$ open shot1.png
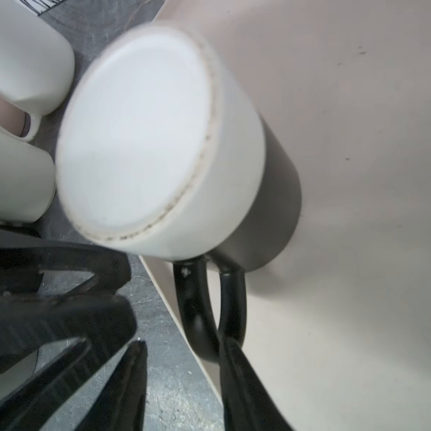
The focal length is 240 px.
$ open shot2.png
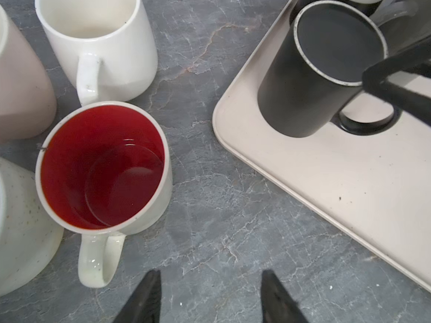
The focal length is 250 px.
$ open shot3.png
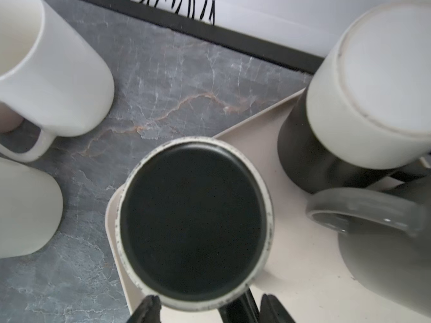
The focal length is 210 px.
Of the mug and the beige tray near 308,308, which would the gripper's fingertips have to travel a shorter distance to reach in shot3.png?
the mug
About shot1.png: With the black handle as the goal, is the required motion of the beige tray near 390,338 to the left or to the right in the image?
left
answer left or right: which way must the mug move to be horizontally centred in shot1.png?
right
